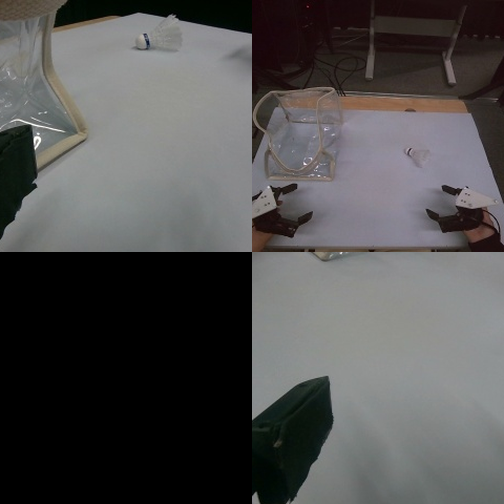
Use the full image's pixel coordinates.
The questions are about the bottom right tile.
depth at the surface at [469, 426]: 155 mm
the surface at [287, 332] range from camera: 235 mm
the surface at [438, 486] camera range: 132 mm
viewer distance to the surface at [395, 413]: 167 mm
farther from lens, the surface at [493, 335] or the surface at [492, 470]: the surface at [493, 335]
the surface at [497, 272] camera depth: 306 mm
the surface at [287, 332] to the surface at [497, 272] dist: 278 mm
